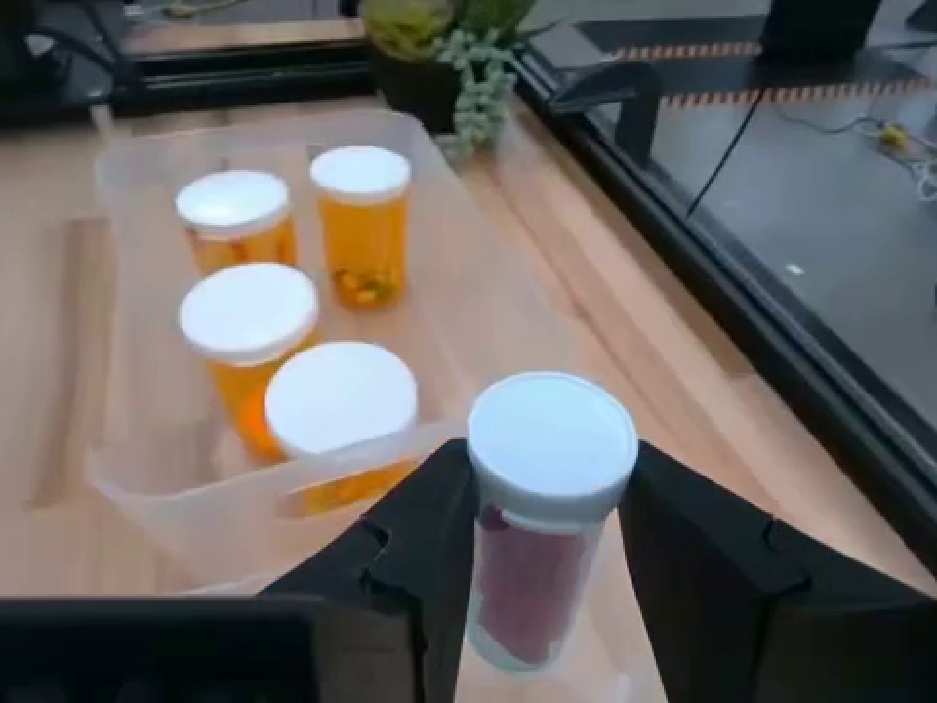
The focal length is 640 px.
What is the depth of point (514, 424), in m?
0.097
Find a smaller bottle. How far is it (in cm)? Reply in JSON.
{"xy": [235, 207], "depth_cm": 25.7}
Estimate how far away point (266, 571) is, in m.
0.207
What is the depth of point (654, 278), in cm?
36.0
